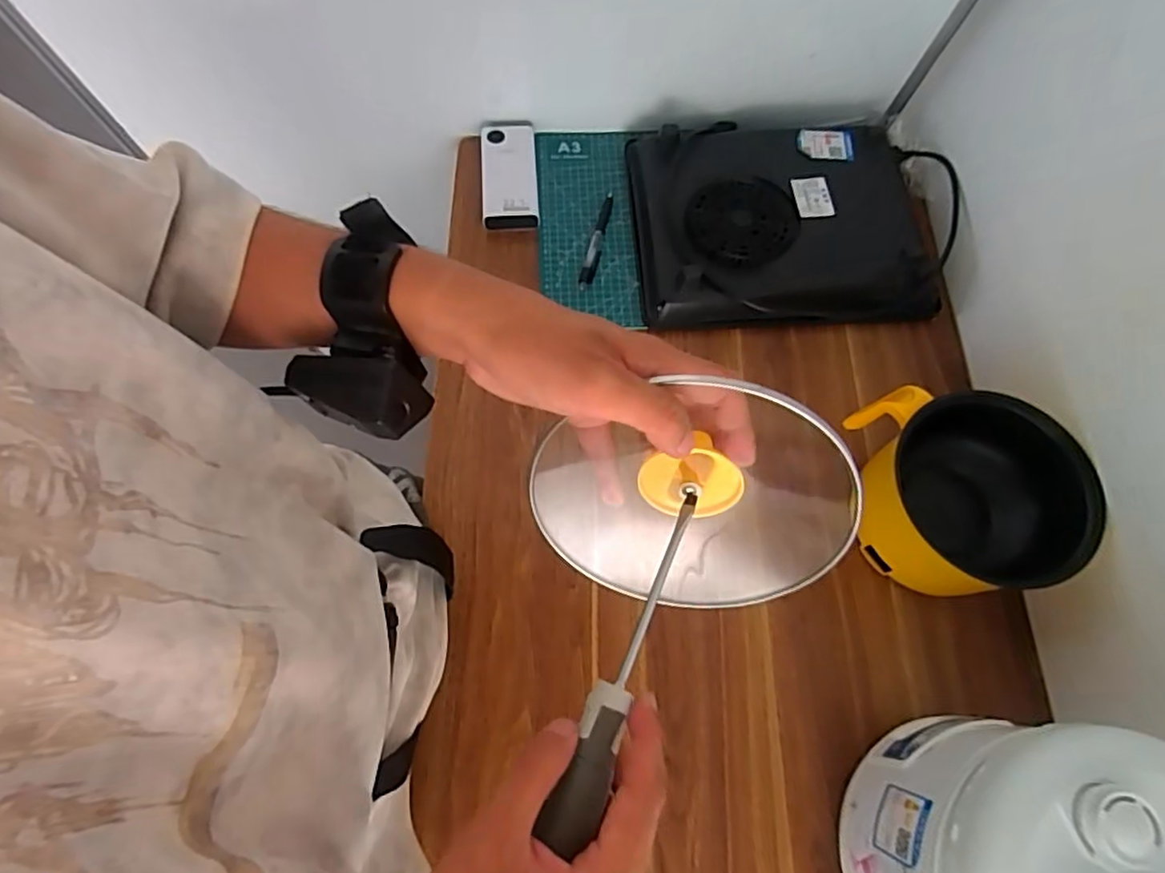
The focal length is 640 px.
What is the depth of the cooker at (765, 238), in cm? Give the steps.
Endpoints: (638, 275), (942, 266)
Real span ≈ 36.8 cm
Apparent span = √((942 − 638)² + (275 − 266)²) = 304 px
Depth = focal length × real span / apparent span = 640 × 36.8 / 304 = 77.5 cm
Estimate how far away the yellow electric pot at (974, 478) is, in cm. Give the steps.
Endpoints: (863, 493), (1104, 493)
Real span ≈ 23.2 cm
Apparent span = 1104 − 863 = 241 px
Depth = focal length × real span / apparent span = 640 × 23.2 / 241 = 61.6 cm
